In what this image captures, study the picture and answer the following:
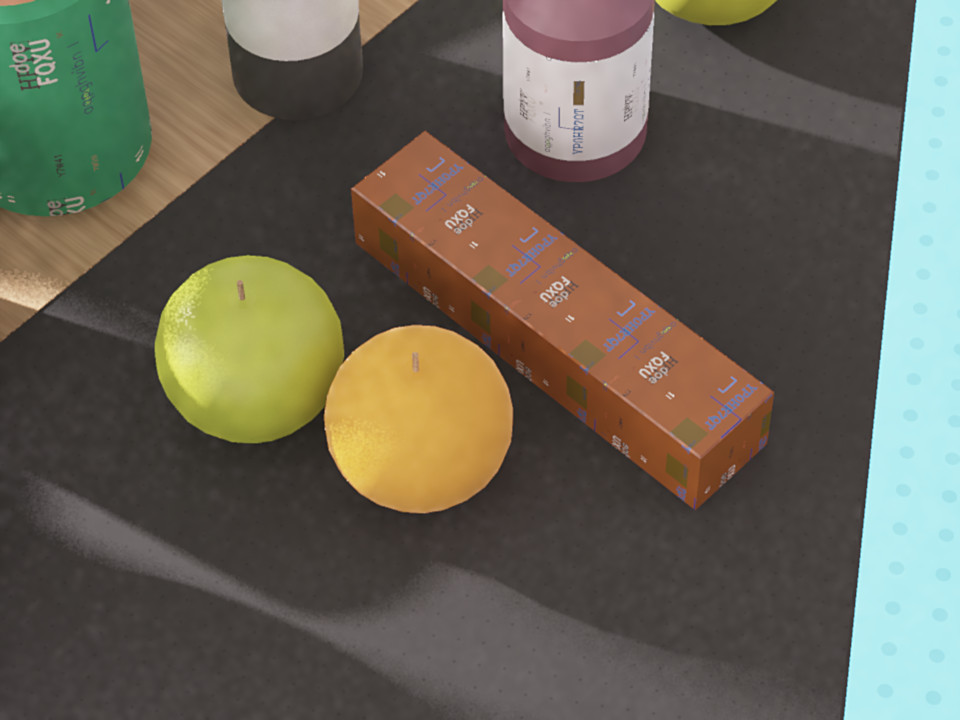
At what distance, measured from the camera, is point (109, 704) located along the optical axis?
1.008 m

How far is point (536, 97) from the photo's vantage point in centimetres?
111.6

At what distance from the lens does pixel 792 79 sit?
3.895 feet

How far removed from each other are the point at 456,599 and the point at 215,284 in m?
0.158

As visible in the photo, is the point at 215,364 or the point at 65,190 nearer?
the point at 215,364

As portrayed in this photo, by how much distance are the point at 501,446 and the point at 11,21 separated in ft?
0.847

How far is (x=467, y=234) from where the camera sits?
1.088 meters

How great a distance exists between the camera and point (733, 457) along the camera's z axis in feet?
3.449

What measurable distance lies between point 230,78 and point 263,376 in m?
0.216

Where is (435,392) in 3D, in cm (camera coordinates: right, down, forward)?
(-1.7, 1.3, 100.8)

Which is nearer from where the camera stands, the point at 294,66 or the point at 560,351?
the point at 560,351

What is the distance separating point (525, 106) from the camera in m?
1.126

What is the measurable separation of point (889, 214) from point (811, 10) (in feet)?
0.405

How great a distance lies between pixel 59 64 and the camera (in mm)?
1064

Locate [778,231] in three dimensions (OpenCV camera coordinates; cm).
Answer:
(13.0, -5.6, 113.7)

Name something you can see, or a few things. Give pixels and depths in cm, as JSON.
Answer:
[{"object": "box", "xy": [563, 319], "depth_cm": 106.2}]

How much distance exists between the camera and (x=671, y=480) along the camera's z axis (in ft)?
3.456

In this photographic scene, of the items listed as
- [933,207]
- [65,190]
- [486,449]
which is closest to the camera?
[486,449]
